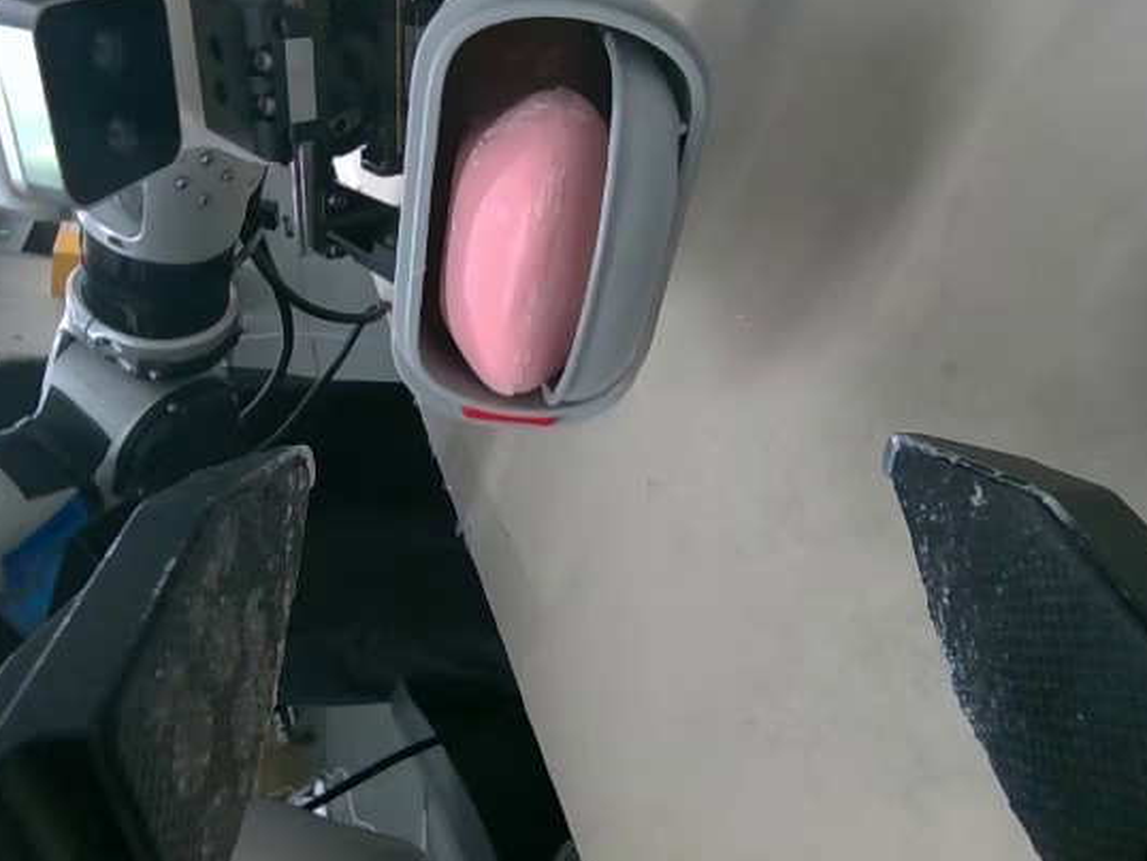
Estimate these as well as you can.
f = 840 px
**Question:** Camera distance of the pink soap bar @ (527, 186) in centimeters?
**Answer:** approx. 11.6 centimeters

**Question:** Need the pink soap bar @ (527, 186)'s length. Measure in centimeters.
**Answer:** approx. 4.4 centimeters

